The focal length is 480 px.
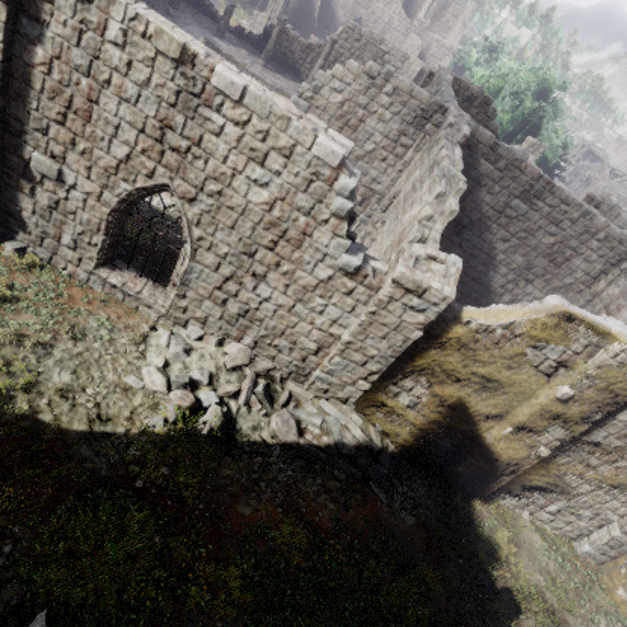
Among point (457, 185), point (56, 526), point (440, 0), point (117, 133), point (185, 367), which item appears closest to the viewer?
point (56, 526)

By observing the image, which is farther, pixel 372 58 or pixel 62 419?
pixel 372 58

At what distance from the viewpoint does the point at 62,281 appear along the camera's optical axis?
12.0 m

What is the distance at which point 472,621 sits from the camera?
1066 centimetres

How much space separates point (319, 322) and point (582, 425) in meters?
6.75

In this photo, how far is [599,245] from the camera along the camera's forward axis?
19106 millimetres

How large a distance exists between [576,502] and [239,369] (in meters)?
10.2

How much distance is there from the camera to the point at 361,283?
10.8m

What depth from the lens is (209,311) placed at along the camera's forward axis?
479 inches

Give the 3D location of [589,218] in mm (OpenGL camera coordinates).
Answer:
(10607, 3652, -18571)

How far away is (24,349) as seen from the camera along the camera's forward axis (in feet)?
33.2

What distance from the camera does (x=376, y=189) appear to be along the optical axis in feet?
63.3

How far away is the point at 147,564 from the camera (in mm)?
7878

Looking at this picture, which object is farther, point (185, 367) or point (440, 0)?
point (440, 0)

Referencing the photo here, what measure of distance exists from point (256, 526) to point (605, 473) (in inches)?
369

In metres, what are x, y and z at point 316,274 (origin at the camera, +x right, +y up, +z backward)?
(0.07, 0.89, -10.90)

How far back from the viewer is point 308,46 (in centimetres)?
3480

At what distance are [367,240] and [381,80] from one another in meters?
5.75

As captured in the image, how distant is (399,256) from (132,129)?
6.19m

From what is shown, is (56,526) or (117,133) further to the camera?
(117,133)

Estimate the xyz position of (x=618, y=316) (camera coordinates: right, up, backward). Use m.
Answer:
(11.52, -0.11, -18.23)

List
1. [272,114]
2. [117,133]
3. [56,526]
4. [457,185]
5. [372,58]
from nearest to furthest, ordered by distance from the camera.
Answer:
[56,526] → [272,114] → [117,133] → [457,185] → [372,58]

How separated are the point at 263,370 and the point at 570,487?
29.6 feet
